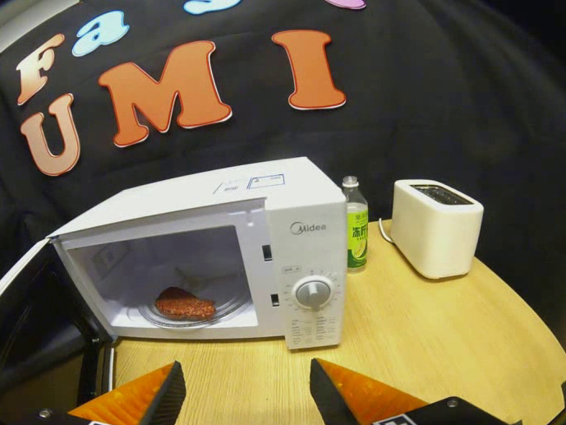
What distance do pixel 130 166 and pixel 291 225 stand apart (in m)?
0.573

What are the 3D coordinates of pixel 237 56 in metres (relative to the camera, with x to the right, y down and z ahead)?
(-0.088, -0.447, 0.533)

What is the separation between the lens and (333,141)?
24.72 inches

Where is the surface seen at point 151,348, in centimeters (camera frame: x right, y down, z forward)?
(-19.1, 22.6, 30.2)

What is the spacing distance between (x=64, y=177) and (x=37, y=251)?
49.5 cm

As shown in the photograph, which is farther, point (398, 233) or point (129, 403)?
point (398, 233)

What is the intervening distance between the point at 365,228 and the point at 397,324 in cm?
18.7

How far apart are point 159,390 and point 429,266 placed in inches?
17.50

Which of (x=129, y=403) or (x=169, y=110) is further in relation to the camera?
(x=169, y=110)

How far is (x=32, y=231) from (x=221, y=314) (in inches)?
27.98

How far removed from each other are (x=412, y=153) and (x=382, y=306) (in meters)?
0.493

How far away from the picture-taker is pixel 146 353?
0.957 ft

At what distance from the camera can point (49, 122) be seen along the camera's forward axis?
1.586ft

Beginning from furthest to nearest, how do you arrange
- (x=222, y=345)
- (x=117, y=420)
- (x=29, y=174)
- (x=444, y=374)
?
(x=29, y=174), (x=222, y=345), (x=444, y=374), (x=117, y=420)

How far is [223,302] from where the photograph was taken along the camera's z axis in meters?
0.357

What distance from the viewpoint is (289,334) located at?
0.263 meters

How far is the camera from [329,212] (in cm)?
21.6

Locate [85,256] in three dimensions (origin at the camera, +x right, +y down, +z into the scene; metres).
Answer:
(-0.265, 0.059, 0.274)

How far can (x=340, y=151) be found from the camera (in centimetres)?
63.7

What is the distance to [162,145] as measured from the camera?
59.0 cm

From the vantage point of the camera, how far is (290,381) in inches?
9.75

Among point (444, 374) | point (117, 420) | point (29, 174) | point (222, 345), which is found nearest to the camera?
point (117, 420)
